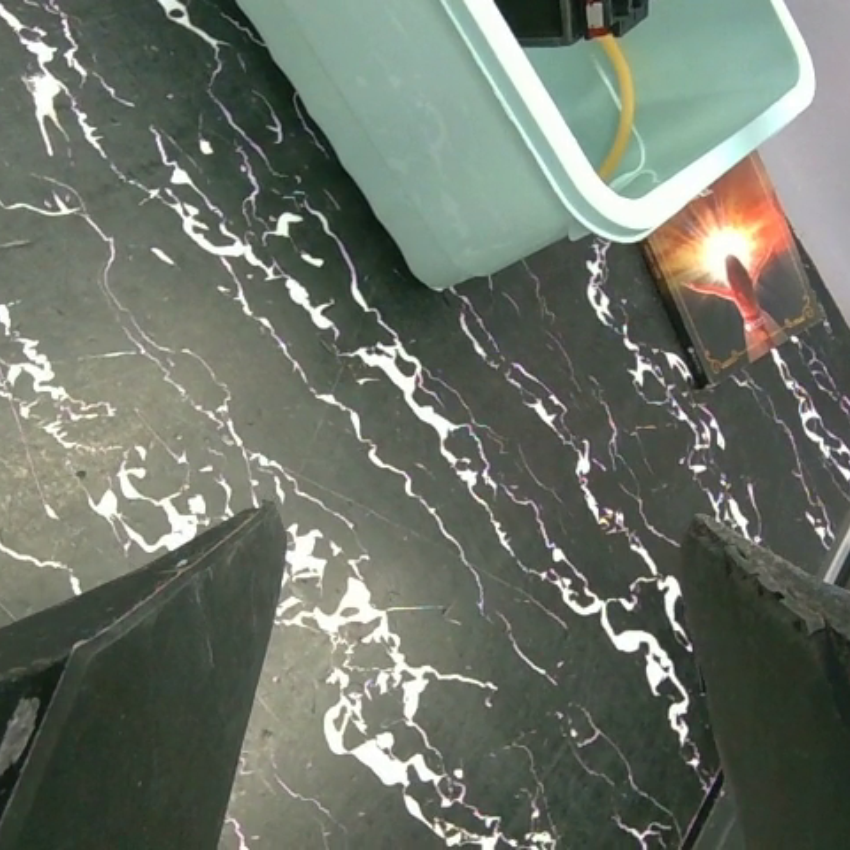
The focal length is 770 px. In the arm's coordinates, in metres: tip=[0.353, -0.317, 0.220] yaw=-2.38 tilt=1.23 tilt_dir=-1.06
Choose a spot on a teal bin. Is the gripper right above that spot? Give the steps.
Teal bin: pixel (466, 123)
Spot straight below the gripper: (187, 586)
Error right in the picture ≈ 0.055 m
Error up in the picture ≈ 0.172 m
Picture right, in the arm's axes = (cos(yaw), sin(yaw)) = (cos(-2.38), sin(-2.38)) = (-0.724, -0.690)
Picture up, in the arm's axes = (-sin(yaw), cos(yaw)) = (0.690, -0.724)
Move = error right · picture right + error up · picture up = 0.055 · (-0.724, -0.690) + 0.172 · (0.690, -0.724) = (0.079, -0.162) m
Target = tip + move = (0.353, -0.317) + (0.079, -0.162) = (0.432, -0.479) m
Distance to move = √(0.079² + (-0.162)²) = 0.180 m
Lined up (within 0.02 m)? 0.180 ≥ 0.02, so no
